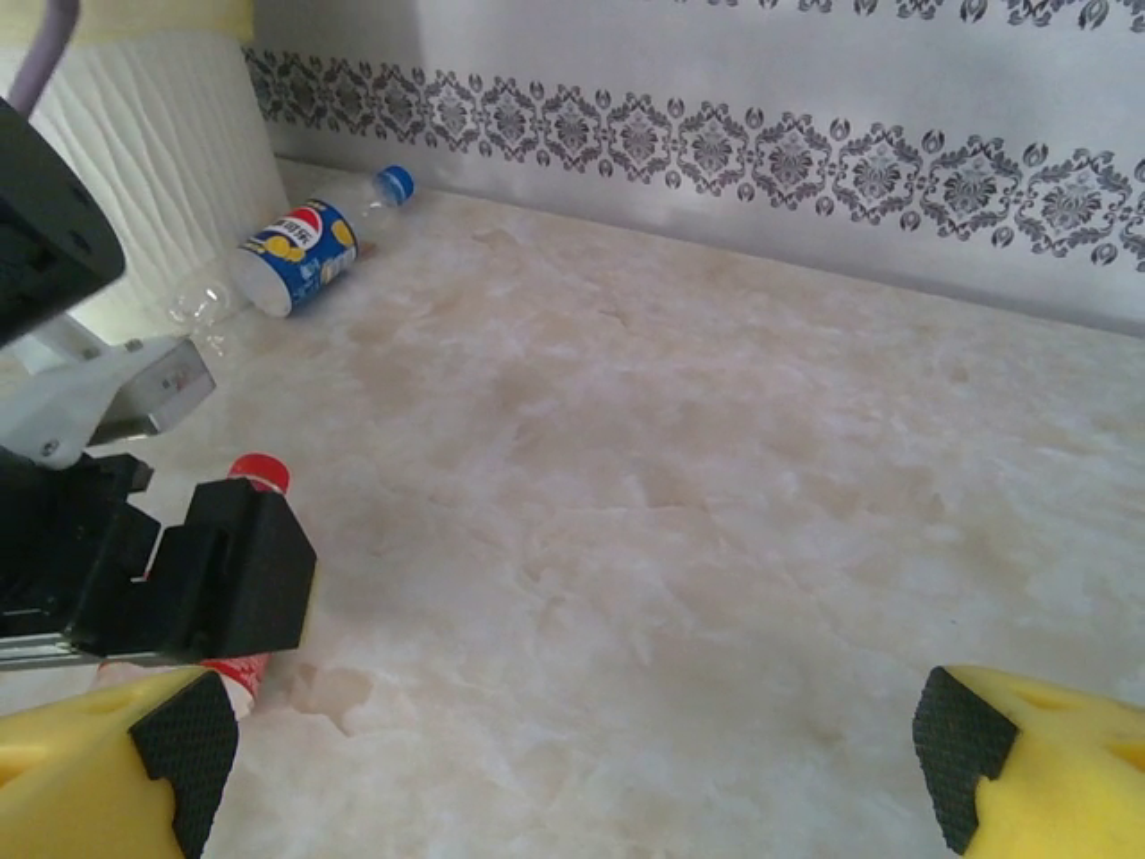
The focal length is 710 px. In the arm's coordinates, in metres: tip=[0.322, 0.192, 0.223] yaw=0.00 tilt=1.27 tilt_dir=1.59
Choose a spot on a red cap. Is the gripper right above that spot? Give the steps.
Red cap: pixel (263, 469)
Spot straight below the gripper: below the image
Error right in the image ≈ -0.173 m
Error up in the image ≈ 0.211 m
Image right, in the arm's axes = (cos(yaw), sin(yaw)) = (cos(0.00), sin(0.00)) = (1.000, 0.000)
Image up, in the arm's axes = (-sin(yaw), cos(yaw)) = (0.000, 1.000)
Move = error right · image right + error up · image up = -0.173 · (1.000, 0.000) + 0.211 · (0.000, 1.000) = (-0.173, 0.211) m
New position = tip + move = (0.322, 0.192) + (-0.173, 0.211) = (0.149, 0.403) m
Length of the move = √((-0.173)² + 0.211²) = 0.273 m
Lined up (within 0.02 m)? 0.273 ≥ 0.02, so no
